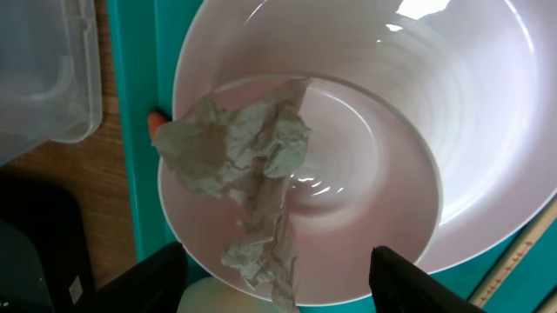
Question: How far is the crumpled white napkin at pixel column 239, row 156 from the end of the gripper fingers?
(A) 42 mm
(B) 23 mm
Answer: (A)

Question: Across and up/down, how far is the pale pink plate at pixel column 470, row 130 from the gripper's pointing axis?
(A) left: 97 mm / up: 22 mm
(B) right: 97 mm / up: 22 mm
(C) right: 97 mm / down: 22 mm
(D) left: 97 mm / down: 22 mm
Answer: (B)

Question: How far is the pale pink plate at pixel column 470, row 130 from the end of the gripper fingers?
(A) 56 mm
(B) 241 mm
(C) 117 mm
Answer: (C)

